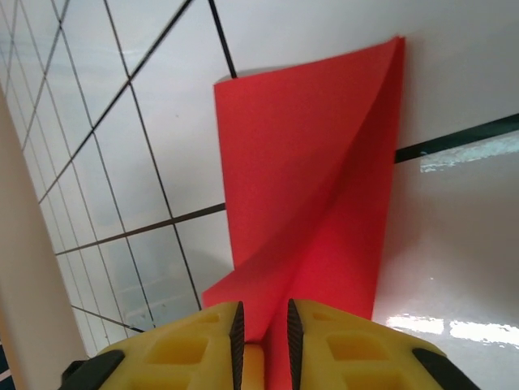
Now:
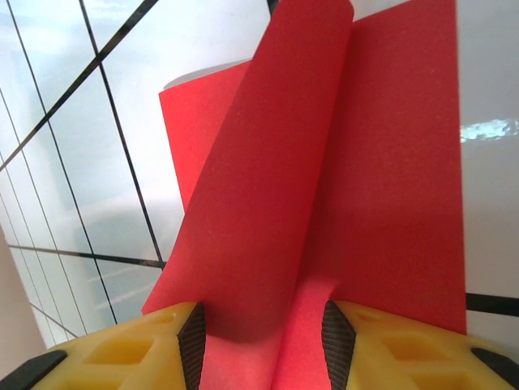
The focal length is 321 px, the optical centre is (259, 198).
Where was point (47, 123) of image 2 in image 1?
[93, 136]
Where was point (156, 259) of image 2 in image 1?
[169, 217]
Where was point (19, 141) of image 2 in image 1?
[70, 155]
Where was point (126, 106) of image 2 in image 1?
[147, 109]
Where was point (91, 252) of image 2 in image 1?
[123, 232]
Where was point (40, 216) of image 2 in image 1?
[84, 215]
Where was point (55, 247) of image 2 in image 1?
[95, 238]
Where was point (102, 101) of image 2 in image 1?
[132, 109]
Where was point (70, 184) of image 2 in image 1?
[108, 179]
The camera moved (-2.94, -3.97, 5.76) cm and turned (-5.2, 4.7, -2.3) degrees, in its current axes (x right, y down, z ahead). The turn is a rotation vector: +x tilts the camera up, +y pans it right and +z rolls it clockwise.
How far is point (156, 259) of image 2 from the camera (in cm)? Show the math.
Same point in image 1: (169, 217)
Lens distortion: small
With the camera's turn undone = (169, 217) rotated by (5.2, -4.7, 2.3) degrees = (140, 184)
Shift in y = 184 - 259 = -75 px
Pixels from centre = 184 - 198 = -14 px
Depth = (focal length × move down - pixels from centre × move ahead) / shift = (321 × (-3.97) - (-14) × 5.76) / (-75) = (-1274.37 - (-80.64)) / (-75) = -1193.73 / (-75) = 15.9 cm
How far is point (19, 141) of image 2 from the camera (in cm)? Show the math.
Same point in image 1: (70, 155)
Lens distortion: small
With the camera's turn undone = (70, 155) rotated by (5.2, -4.7, 2.3) degrees = (31, 113)
Shift in y = 113 - 141 = -28 px
Pixels from centre = 113 - 198 = -85 px
Depth = (focal length × move down - pixels from centre × move ahead) / shift = (321 × (-3.97) - (-85) × 5.76) / (-28) = (-1274.37 - (-489.6)) / (-28) = -784.77 / (-28) = 28.0 cm
